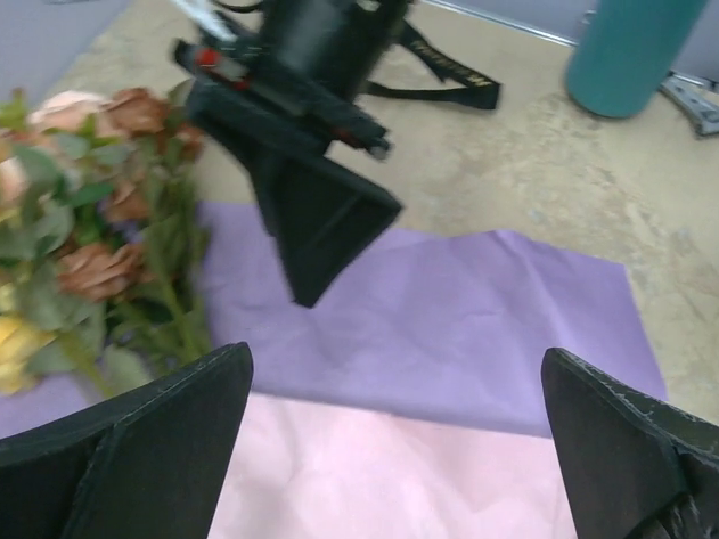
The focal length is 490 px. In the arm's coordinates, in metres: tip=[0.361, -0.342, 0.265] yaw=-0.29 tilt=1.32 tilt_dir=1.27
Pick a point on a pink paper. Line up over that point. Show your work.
Pink paper: at (351, 478)
Going straight down, the gripper lands at: (393, 455)
Error right in the image ≈ -0.029 m
Error up in the image ≈ -0.016 m
Image right, in the arm's axes = (cos(yaw), sin(yaw)) = (cos(-0.29), sin(-0.29)) = (0.958, -0.286)
Image up, in the arm's axes = (-sin(yaw), cos(yaw)) = (0.286, 0.958)
Move = error right * image right + error up * image up = -0.029 * (0.958, -0.286) + (-0.016) * (0.286, 0.958) = (-0.032, -0.007) m
New position = tip + move = (0.361, -0.342) + (-0.032, -0.007) = (0.329, -0.349) m
Length of the move = sqrt((-0.032)^2 + (-0.007)^2) = 0.033 m
Already lined up (within 0.02 m)? 0.033 >= 0.02, so no
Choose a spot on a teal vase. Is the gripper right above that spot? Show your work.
Teal vase: at (639, 29)
Going straight down, the gripper lands at: (393, 455)
Error right in the image ≈ 0.215 m
Error up in the image ≈ 0.357 m
Image right, in the arm's axes = (cos(yaw), sin(yaw)) = (cos(-0.29), sin(-0.29)) = (0.958, -0.286)
Image up, in the arm's axes = (-sin(yaw), cos(yaw)) = (0.286, 0.958)
Move = error right * image right + error up * image up = 0.215 * (0.958, -0.286) + 0.357 * (0.286, 0.958) = (0.308, 0.281) m
New position = tip + move = (0.361, -0.342) + (0.308, 0.281) = (0.669, -0.061) m
Length of the move = sqrt(0.308^2 + 0.281^2) = 0.417 m
Lined up (within 0.02 m)? 0.417 >= 0.02, so no
